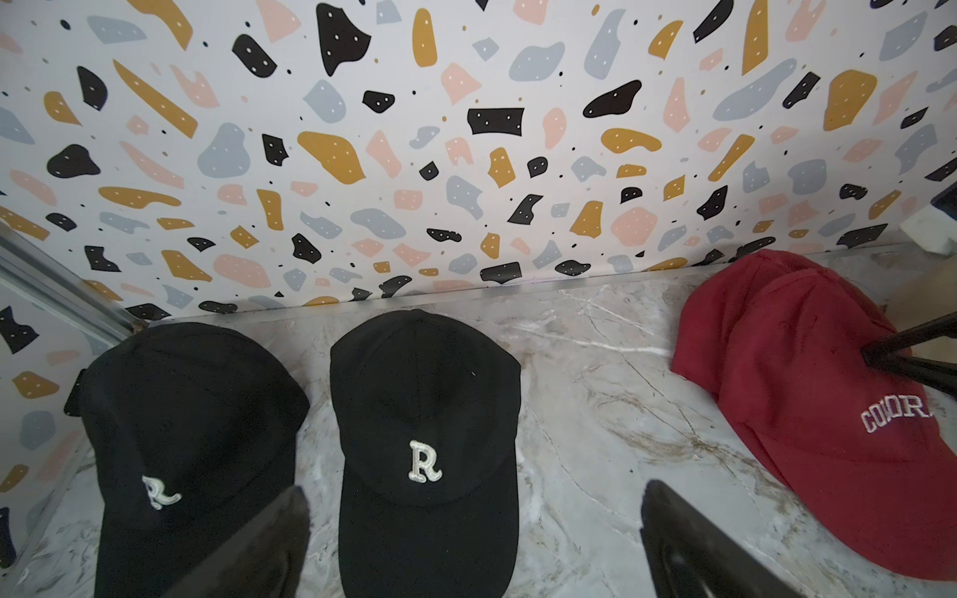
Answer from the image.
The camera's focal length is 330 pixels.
Please report the left/right offset of the black cap located at (x=423, y=380) from the gripper. Give it in inches. -> left: 1.6 in
The red cap located at (x=835, y=422), left or right of the fingertips, and how much in inches? -> right: 11.6 in
How far forward, along the gripper's axis, is the red cap located at (x=835, y=422) from the tips of the jaws in inches? -> about 5.5 in
How far forward of the tool tip is the black cap located at (x=423, y=380), along the tool axis in inches? -> about 6.2 in
